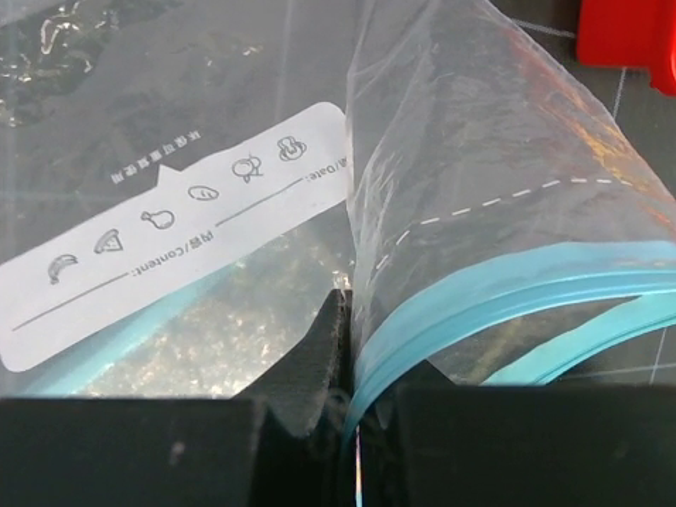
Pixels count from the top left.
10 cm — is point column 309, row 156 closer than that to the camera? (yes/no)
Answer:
No.
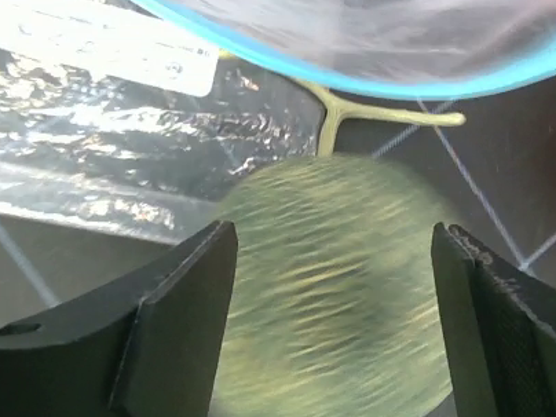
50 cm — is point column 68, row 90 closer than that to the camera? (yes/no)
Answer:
Yes.
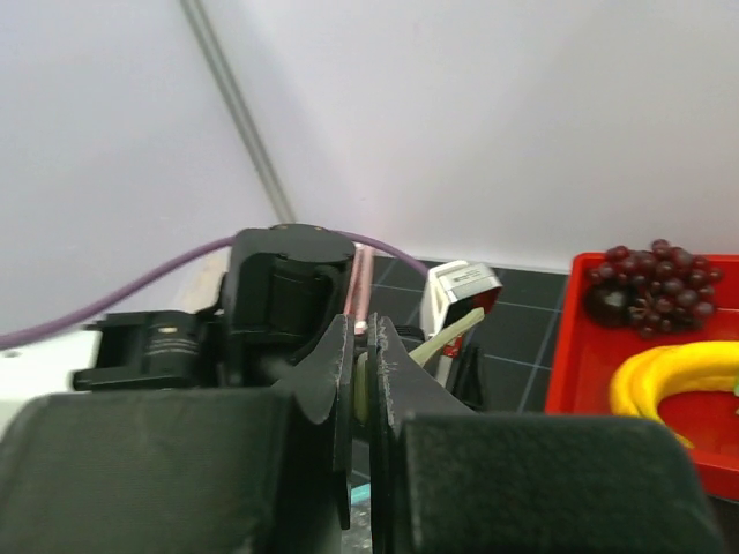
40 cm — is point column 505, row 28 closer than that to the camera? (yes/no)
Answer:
No.
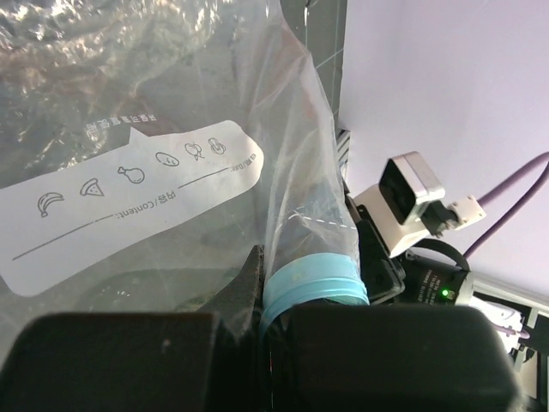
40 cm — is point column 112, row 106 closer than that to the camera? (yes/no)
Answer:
Yes.
